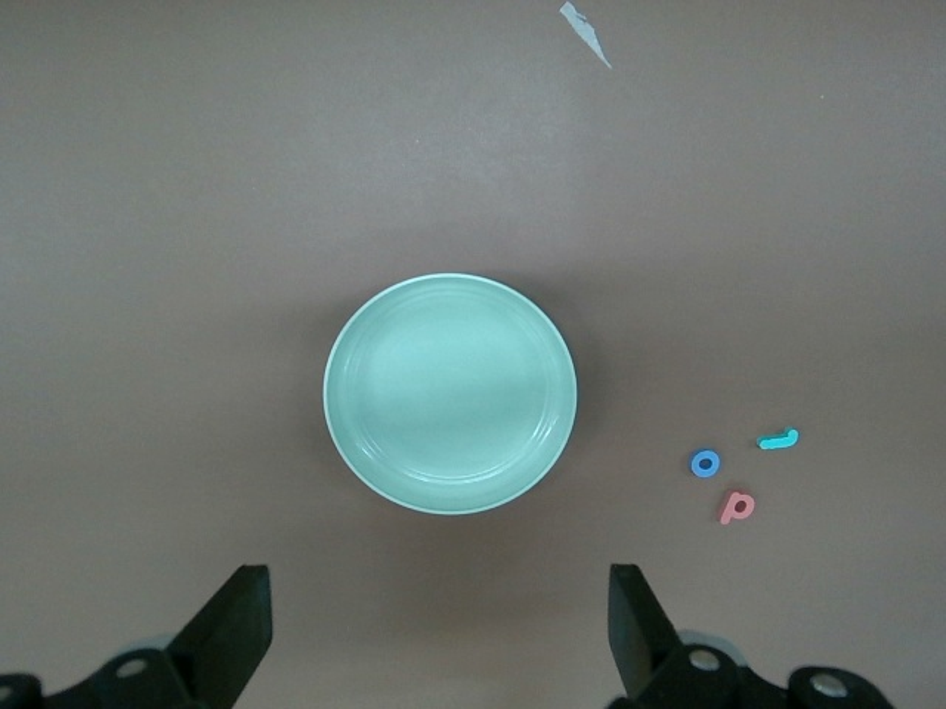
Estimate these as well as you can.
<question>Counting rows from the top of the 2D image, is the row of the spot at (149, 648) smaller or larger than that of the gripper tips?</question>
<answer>The row number is larger for the spot at (149, 648).</answer>
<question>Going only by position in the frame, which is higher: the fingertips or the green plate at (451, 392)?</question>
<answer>In the frame, the green plate at (451, 392) appears higher than the fingertips.</answer>
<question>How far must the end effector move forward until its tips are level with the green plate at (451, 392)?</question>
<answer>The forward distance from the fingertips along the tool axis to the green plate at (451, 392) is 30.6 centimetres.</answer>
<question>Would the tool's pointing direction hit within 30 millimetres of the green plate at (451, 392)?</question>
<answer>yes</answer>
